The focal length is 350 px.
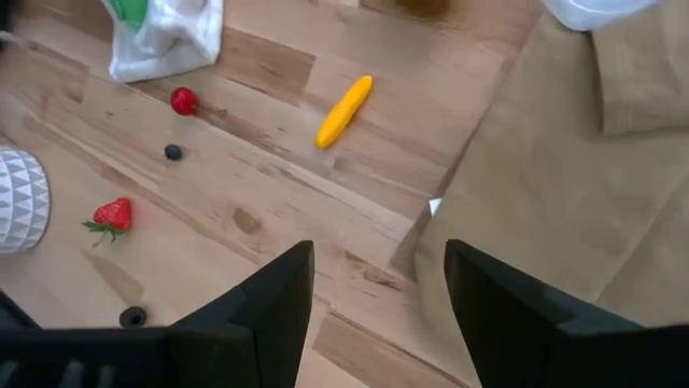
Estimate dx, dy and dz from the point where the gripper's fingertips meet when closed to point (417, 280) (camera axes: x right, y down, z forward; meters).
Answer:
(0.038, 0.044, 0.147)

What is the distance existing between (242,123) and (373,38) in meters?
0.134

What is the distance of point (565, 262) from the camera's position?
0.219m

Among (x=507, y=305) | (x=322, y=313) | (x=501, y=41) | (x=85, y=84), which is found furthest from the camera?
(x=85, y=84)

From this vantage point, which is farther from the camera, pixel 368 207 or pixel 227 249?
pixel 227 249

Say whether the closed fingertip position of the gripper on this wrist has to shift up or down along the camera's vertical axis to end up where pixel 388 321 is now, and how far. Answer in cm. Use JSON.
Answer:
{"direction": "down", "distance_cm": 7.8}

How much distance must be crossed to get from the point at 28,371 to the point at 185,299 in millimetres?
336

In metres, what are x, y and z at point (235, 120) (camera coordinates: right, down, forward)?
(-0.104, -0.067, 0.314)

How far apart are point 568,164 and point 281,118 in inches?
8.49

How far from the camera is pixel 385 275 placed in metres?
0.266

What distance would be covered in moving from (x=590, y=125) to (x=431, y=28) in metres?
0.125

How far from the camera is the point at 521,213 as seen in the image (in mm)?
222

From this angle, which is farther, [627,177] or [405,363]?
[405,363]

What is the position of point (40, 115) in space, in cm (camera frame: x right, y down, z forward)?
(-37.9, -9.7, 42.2)

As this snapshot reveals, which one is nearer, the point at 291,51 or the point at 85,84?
the point at 291,51

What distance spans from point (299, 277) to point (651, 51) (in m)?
0.243

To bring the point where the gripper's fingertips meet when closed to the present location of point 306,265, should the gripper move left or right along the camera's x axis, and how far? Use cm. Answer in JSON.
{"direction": "left", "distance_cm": 2.2}

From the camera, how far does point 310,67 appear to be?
0.287 metres

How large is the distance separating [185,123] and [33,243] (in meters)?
0.268

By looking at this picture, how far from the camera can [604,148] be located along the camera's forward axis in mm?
211

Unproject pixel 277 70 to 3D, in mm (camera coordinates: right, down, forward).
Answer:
(-63, -106, 298)

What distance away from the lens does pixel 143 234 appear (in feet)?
1.173

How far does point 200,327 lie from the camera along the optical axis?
0.058 meters

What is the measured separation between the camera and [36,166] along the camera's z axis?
1.352 feet

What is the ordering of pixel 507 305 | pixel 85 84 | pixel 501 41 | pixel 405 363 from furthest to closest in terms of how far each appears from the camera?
pixel 85 84
pixel 405 363
pixel 501 41
pixel 507 305

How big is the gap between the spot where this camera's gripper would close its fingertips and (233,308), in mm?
55

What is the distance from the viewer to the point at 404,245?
0.261 meters
